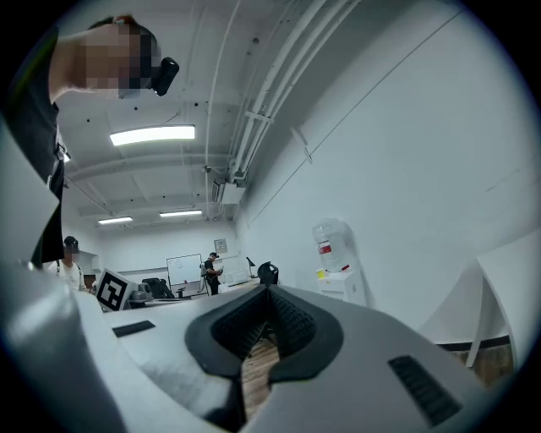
So how far away from us is pixel [314, 181] in this picture?
about 1.38 metres

So how far away from us is pixel [158, 283] in this picture?
about 2.60 metres

So how far away from us is pixel [286, 248] in this picture?
about 2.04 metres

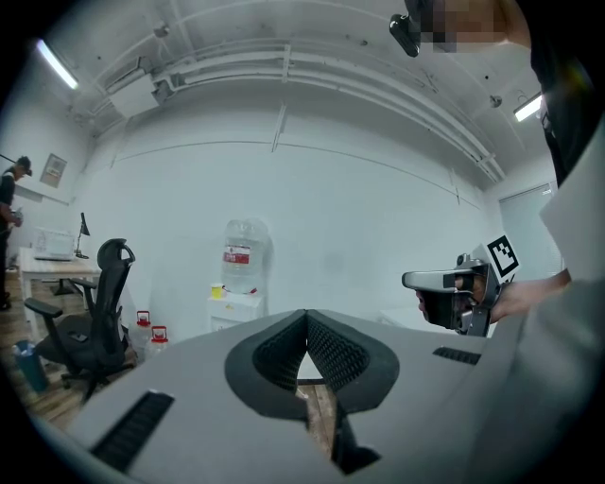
So how far away from us is pixel [224, 213] in this picture?
about 1.05 metres

So how far away from us is pixel [218, 188] in this picture?
about 1.07 metres

So how far away from us is pixel [344, 121] in this picture?
about 1.29 metres

